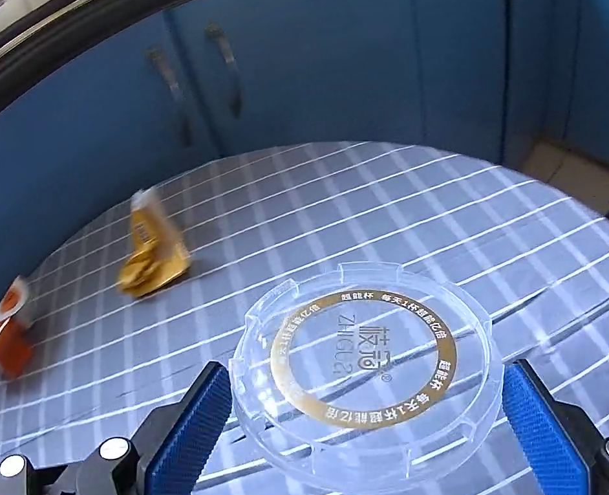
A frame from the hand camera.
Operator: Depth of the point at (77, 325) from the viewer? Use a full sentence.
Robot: The distance between the camera and the point at (77, 325) comes out to 25.7cm.
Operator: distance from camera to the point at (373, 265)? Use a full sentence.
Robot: The z-distance from the camera to the point at (373, 265) is 14.0cm.
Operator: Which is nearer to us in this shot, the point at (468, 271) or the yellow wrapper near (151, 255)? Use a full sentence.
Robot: Weighing the point at (468, 271) against the yellow wrapper near (151, 255) for camera distance, the nearer is the point at (468, 271).
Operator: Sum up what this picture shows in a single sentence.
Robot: A gripper with blue pads is positioned around a clear round plastic object with gold printing, above a table with a checked cloth.
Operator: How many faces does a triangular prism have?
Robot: A triangular prism has five faces.
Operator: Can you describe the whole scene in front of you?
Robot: I'm looking down at a table covered with a grey-blue cloth with white grid lines, with blue cabinets behind it. A clear round plastic lid or container with a gold ring of printed text is between my blue-padded gripper fingers. Further back there is a crumpled yellow item, and an orange and white object sits at the left edge.
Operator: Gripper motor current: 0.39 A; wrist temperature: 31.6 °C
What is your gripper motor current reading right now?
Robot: My gripper motor current is 0.39 A.
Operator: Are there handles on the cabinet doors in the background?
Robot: Yes, there are.
